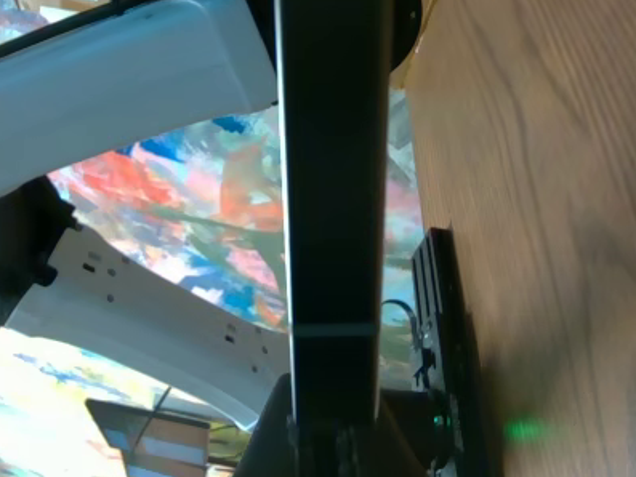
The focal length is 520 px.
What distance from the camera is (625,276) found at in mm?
294

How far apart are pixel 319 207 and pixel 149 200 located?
1.11m

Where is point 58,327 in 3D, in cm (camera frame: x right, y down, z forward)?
(-16.0, 5.4, 31.8)

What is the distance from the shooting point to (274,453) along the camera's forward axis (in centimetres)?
6.8

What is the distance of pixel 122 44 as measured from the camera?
217 millimetres

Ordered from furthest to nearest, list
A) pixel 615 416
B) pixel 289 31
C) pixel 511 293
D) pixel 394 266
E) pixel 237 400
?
pixel 394 266, pixel 511 293, pixel 237 400, pixel 615 416, pixel 289 31

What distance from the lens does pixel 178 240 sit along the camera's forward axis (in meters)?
1.21

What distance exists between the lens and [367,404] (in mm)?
77

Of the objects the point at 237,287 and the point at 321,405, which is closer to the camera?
the point at 321,405

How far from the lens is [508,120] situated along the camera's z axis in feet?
1.50

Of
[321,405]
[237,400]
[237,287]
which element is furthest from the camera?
[237,287]

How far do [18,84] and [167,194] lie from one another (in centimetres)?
88.5

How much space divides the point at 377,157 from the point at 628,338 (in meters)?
0.28

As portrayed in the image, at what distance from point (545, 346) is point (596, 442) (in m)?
0.07

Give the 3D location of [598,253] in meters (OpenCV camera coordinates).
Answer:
(0.170, 0.009, 0.317)

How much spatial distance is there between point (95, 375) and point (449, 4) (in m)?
1.68

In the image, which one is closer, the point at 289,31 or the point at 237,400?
the point at 289,31

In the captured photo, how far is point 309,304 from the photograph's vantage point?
0.07m

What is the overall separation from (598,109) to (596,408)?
0.611 ft

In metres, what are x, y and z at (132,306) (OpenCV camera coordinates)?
(-0.119, 0.043, 0.331)

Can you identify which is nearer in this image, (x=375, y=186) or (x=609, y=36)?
(x=375, y=186)

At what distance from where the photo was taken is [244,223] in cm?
114.3

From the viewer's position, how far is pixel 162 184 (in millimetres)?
1072
